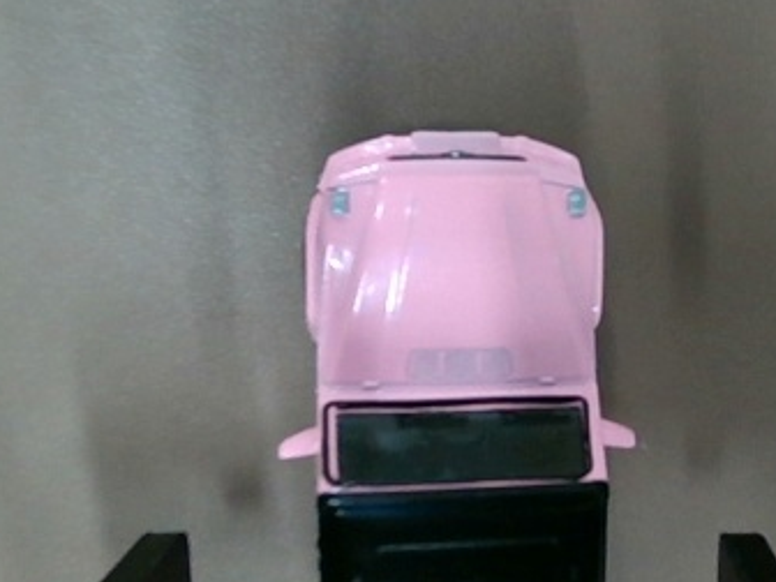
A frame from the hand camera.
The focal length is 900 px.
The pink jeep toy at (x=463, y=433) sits 4.1 centimeters from the gripper's fingertips.
